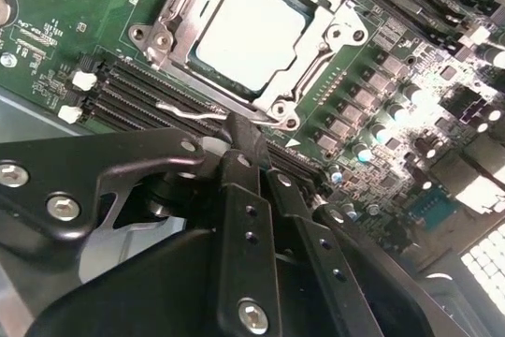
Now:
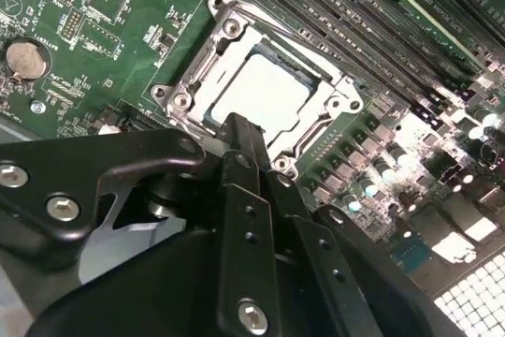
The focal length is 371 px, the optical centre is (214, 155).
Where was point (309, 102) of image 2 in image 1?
[305, 34]
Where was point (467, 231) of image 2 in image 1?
[496, 175]
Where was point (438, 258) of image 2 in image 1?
[463, 211]
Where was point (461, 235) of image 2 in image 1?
[489, 180]
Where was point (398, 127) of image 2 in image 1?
[410, 60]
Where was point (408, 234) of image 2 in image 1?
[428, 185]
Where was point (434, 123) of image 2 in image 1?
[452, 47]
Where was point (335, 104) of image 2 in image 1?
[335, 34]
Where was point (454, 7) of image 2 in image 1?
out of view
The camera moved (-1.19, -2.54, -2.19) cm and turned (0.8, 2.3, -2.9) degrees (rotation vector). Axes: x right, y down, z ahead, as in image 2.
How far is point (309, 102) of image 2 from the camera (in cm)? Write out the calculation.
Same point in image 1: (305, 34)
Lens distortion: small
Corrected for the turn = (305, 34) rotated by (-0.8, -2.3, 2.9) degrees = (295, 45)
Shift in y = 45 - 102 = -57 px
Pixels from centre = 45 - 155 = -110 px
Depth = (focal length * move down - pixels from centre * move ahead) / shift = (371 * (-2.54) - (-110) * (-2.19)) / (-57) = (-942.34 - 240.9) / (-57) = -1183.24 / (-57) = 20.8 cm
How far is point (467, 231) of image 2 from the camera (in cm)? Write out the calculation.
Same point in image 1: (496, 175)
Lens distortion: small
Corrected for the turn = (496, 175) rotated by (-0.8, -2.3, 2.9) degrees = (472, 193)
Shift in y = 193 - 231 = -38 px
Pixels from centre = 193 - 155 = 38 px
Depth = (focal length * move down - pixels from centre * move ahead) / shift = (371 * (-2.54) - 38 * (-2.19)) / (-38) = (-942.34 - (-83.22)) / (-38) = -859.12 / (-38) = 22.6 cm
